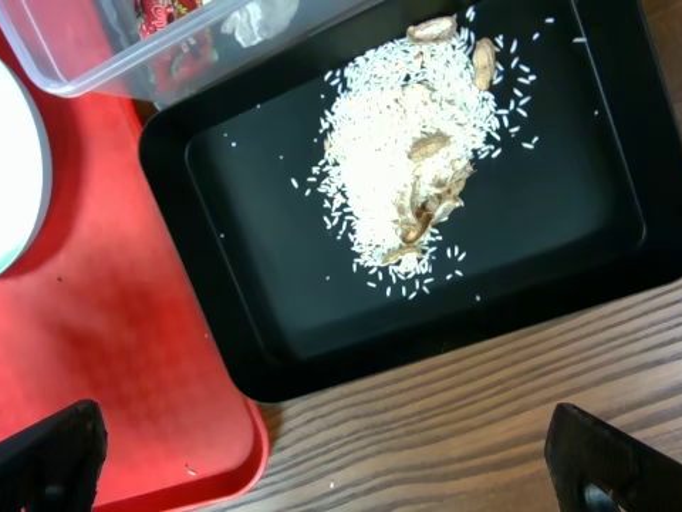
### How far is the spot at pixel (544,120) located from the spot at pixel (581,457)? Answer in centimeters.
Estimated: 22.7 centimeters.

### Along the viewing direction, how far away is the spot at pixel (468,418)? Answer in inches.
Somewhere near 11.9 inches.

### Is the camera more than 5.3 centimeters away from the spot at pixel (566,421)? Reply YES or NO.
YES

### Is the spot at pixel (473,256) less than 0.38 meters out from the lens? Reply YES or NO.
YES

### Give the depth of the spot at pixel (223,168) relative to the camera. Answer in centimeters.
About 29.8 centimeters.

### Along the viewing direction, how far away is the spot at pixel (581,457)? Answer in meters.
It's roughly 0.084 meters from the lens.

